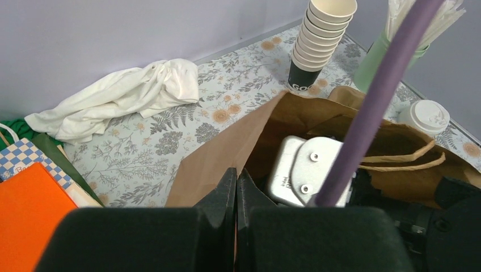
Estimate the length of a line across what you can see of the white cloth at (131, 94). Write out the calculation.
True size ≈ 38.6 cm
Endpoints: (35, 130), (197, 71)
Size in pixels = sqrt((197 - 35)^2 + (130 - 71)^2) = 172 px
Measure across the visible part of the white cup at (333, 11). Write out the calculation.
True size ≈ 8.0 cm
Endpoints: (312, 11), (355, 11)
Size in pixels = 355 - 312 = 43 px
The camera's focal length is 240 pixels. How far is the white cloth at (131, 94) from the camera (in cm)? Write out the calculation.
Depth = focal length * true size / size in pixels = 240 * 38.6 / 172 = 53.9 cm
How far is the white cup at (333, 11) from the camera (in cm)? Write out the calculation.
Depth = focal length * true size / size in pixels = 240 * 8.0 / 43 = 44.7 cm
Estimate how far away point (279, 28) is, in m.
0.782
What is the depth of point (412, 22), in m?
0.070
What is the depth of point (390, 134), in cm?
18.3
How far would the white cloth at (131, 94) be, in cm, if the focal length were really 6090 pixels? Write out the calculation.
Depth = focal length * true size / size in pixels = 6090 * 38.6 / 172 = 1366.7 cm
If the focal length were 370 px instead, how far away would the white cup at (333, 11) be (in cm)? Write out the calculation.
Depth = focal length * true size / size in pixels = 370 * 8.0 / 43 = 68.8 cm
